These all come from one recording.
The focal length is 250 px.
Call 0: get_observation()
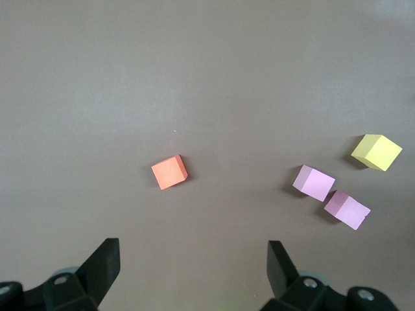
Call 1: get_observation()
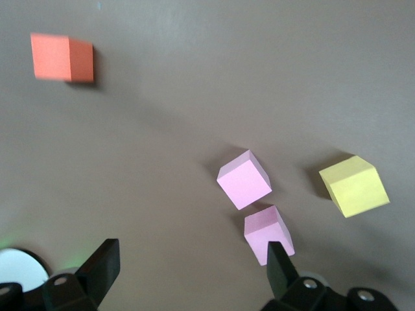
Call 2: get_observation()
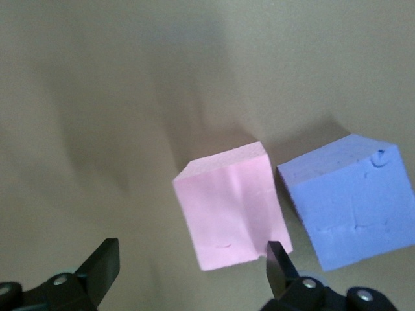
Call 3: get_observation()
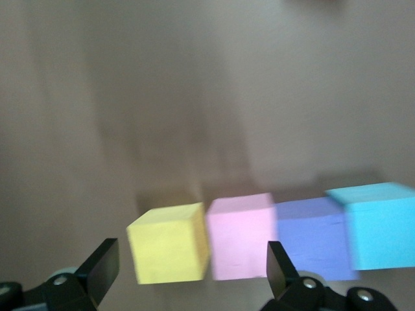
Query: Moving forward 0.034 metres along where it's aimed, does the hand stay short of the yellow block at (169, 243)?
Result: Yes
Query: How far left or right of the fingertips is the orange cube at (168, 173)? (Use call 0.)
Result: Left: 0.086 metres
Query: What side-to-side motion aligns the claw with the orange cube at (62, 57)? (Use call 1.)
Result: Left: 0.210 metres
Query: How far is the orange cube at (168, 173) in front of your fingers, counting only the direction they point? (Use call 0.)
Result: Approx. 0.428 metres
